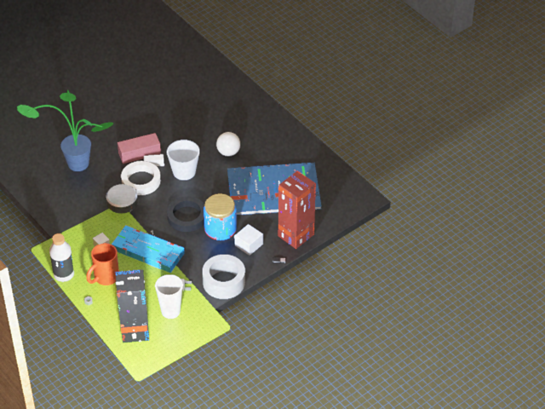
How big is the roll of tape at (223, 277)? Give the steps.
Physical span ≈ 11.9 cm
Edges: (223, 255), (223, 298)
Span in the image = 298 - 255 = 43 px
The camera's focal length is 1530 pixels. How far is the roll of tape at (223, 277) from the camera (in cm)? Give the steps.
Depth = focal length × physical span / span in the image = 1530 × 11.9 / 43 = 423.4 cm
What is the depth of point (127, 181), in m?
4.23
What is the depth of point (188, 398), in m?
4.62
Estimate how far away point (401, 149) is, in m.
5.33
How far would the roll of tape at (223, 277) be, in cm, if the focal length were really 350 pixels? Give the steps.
Depth = focal length × physical span / span in the image = 350 × 11.9 / 43 = 96.9 cm
